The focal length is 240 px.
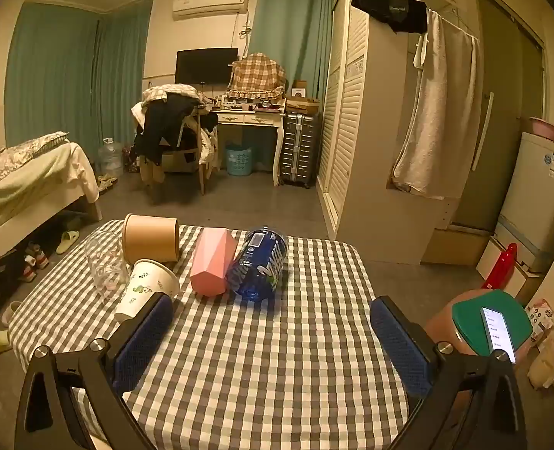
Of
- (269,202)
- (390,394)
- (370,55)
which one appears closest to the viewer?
(390,394)

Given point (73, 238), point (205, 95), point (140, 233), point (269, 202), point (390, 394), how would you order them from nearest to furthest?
point (390, 394) → point (140, 233) → point (73, 238) → point (269, 202) → point (205, 95)

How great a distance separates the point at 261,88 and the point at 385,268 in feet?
6.66

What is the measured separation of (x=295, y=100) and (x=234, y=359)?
2.24 meters

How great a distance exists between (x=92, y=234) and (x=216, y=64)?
2502mm

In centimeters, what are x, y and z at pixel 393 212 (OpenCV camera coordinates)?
(62.4, -6.9, 116.4)

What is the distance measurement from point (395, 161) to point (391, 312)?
1.15 m

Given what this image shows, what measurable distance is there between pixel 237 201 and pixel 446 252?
162.5 cm

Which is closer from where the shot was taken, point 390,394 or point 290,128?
point 390,394

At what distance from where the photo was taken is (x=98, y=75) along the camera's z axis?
7.219 ft

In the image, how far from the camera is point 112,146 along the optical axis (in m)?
2.10

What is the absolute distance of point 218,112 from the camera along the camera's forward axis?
2024mm

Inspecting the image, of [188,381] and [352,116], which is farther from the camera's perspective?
[352,116]

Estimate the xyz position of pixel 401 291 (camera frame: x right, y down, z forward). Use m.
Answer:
(0.661, 0.353, 1.099)

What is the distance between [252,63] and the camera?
209.1cm

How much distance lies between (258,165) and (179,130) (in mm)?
1333

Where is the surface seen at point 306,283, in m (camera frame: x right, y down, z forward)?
(0.046, 0.092, 0.363)

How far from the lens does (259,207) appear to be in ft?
6.11

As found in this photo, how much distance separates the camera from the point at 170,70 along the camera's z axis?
220.9 centimetres

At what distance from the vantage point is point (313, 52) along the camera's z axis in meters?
2.04

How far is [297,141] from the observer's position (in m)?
2.13

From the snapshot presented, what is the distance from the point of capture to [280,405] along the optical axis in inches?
7.46

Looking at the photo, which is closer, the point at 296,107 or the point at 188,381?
the point at 188,381
